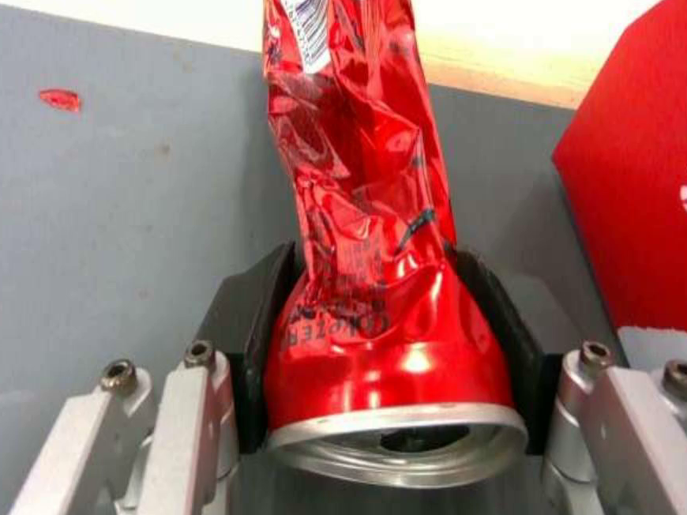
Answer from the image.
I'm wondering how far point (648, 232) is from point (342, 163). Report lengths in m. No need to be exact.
0.09
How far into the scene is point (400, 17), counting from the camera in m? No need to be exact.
0.12
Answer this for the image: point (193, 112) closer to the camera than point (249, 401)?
Nope
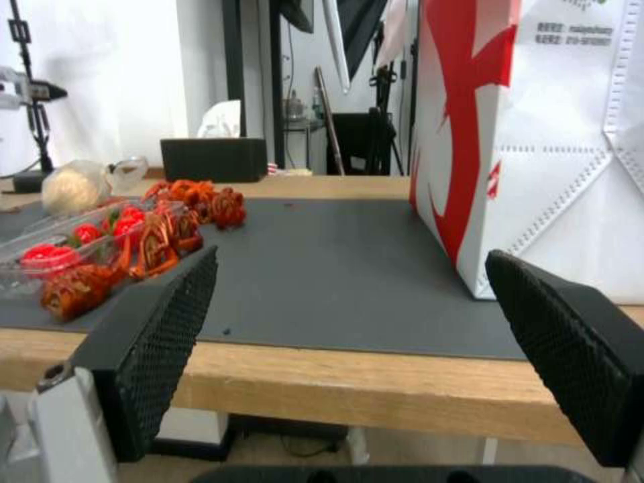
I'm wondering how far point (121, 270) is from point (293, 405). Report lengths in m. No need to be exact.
0.20
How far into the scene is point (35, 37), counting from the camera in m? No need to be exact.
0.86
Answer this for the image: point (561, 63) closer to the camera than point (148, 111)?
Yep
